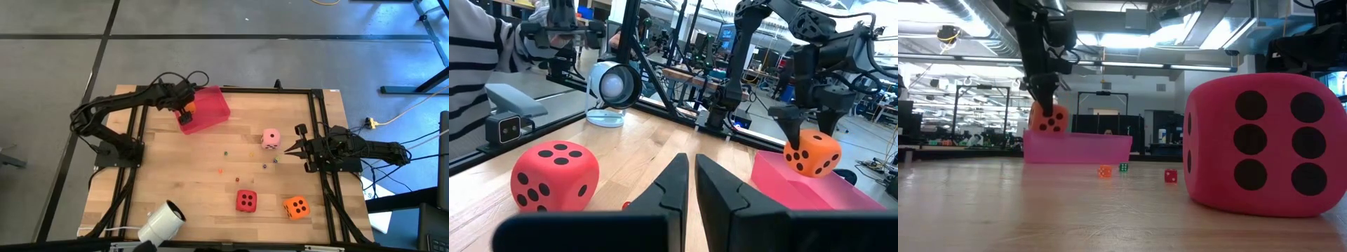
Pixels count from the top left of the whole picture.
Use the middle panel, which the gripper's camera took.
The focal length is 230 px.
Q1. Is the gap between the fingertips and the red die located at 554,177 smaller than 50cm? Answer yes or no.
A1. Yes

